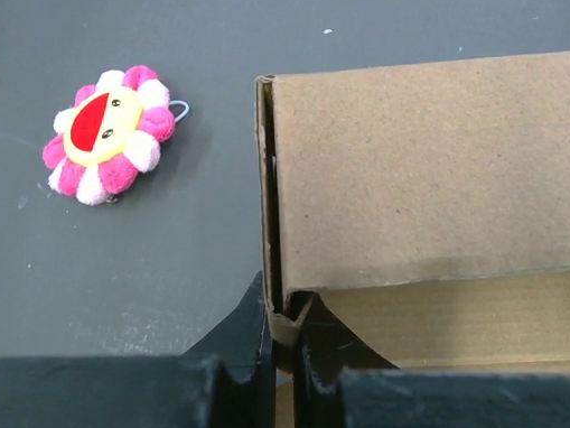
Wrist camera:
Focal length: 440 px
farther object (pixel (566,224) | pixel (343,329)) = pixel (343,329)
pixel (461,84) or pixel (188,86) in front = pixel (461,84)
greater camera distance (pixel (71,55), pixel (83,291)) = pixel (71,55)
